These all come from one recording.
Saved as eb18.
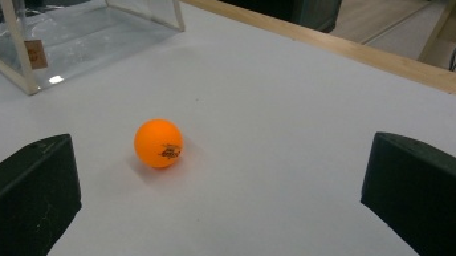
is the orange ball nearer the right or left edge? Left.
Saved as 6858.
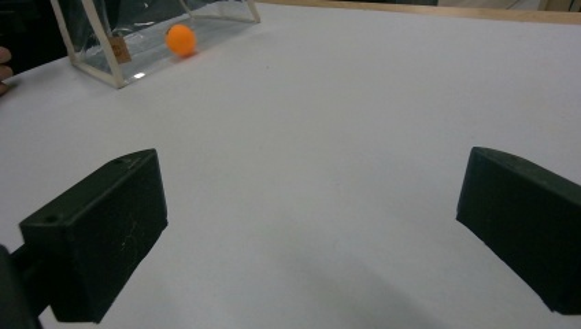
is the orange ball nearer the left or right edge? Left.
